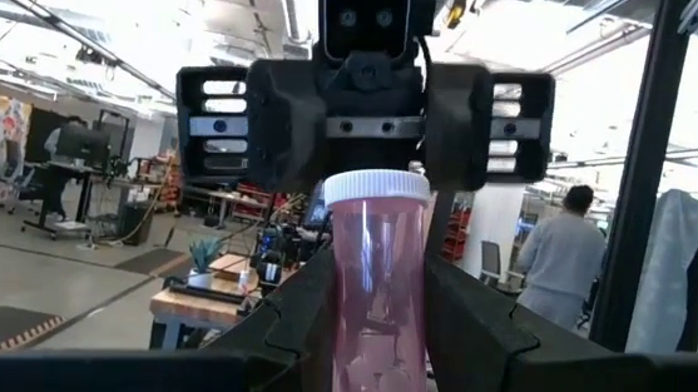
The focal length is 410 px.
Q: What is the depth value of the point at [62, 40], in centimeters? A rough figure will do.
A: 488 cm
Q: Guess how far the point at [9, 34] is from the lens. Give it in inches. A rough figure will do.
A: 186 in
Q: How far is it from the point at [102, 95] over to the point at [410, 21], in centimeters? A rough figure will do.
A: 622 cm
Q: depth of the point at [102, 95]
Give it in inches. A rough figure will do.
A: 210 in
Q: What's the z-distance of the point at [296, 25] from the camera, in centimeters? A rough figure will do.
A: 406 cm
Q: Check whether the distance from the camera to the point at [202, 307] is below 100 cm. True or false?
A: False
